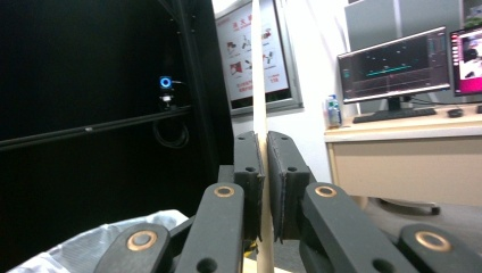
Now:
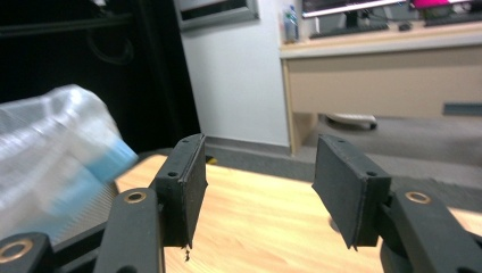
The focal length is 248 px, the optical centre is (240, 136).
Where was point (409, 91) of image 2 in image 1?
[475, 178]
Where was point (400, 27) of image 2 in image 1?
[450, 114]
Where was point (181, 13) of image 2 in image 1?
[231, 102]
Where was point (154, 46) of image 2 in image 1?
[207, 131]
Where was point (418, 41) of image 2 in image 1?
[475, 128]
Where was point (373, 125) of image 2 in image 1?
[435, 209]
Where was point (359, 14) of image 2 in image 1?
[401, 98]
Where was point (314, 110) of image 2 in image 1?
[364, 194]
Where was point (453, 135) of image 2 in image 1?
out of view
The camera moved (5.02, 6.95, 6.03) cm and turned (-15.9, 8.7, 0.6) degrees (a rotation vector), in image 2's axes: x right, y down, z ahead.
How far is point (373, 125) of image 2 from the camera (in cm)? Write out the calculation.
Match in image 1: (435, 209)
Lens distortion: small
Corrected for the turn = (435, 209) rotated by (15.9, -8.7, -0.6) degrees = (375, 133)
Disparity in y = 133 - 125 = 8 px, too small to triangulate
Estimated depth ≈ 188.3 cm
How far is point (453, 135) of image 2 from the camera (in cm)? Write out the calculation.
Match in image 1: out of view, so can't triangulate
Estimated depth ≈ 161.2 cm
